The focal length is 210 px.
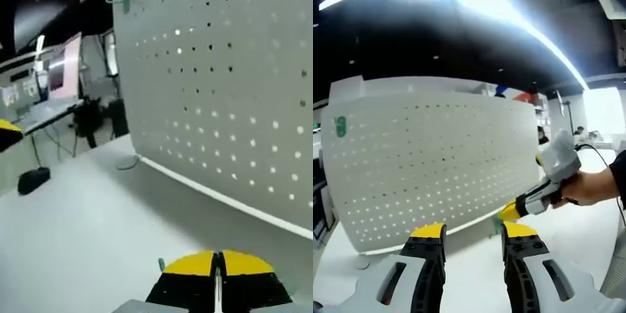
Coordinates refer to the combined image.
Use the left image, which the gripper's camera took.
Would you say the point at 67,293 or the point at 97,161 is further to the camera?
the point at 97,161

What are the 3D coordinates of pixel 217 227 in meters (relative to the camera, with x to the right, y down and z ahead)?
(0.072, 0.089, 0.240)

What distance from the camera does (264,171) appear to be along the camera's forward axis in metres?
0.20

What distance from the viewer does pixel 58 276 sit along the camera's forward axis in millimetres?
214

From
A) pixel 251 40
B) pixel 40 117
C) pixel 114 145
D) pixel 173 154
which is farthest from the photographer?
pixel 40 117

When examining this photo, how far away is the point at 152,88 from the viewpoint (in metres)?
0.32

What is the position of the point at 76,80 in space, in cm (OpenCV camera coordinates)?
(-29.5, -25.4, 66.5)

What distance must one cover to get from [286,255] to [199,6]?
11.51 inches

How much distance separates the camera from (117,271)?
0.697 ft

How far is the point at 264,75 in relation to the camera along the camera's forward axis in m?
0.16

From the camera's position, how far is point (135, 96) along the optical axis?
1.212 ft

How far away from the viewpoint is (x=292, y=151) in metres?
0.17

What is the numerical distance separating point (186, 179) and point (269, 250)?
18.7 cm

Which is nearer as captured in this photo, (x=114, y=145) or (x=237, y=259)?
(x=237, y=259)

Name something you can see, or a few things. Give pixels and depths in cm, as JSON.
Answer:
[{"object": "white bench", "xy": [76, 245], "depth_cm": 26.0}]

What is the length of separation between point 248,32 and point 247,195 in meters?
0.19

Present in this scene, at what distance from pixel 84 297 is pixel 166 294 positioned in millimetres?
180

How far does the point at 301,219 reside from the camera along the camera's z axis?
18.3cm
